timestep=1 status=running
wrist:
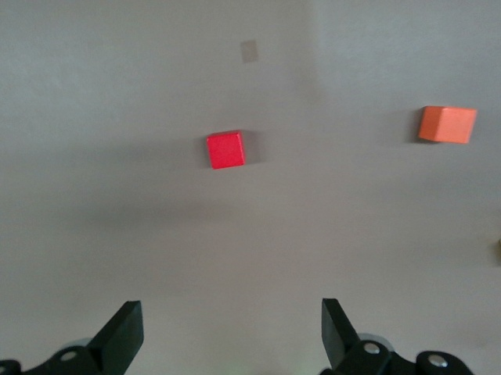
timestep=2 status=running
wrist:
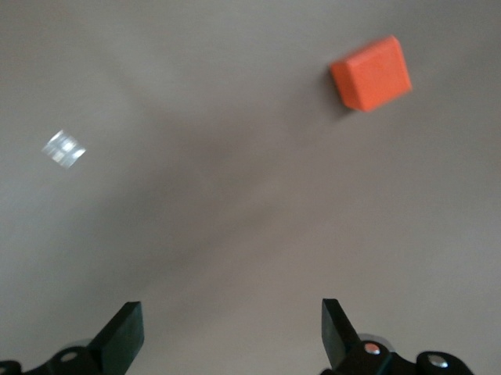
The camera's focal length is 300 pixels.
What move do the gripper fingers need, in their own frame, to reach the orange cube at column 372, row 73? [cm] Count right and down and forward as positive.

(11.8, -15.8, 12.3)

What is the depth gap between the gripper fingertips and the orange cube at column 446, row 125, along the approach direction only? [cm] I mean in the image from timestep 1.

28.2

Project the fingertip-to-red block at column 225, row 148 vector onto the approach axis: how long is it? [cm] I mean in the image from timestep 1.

29.2

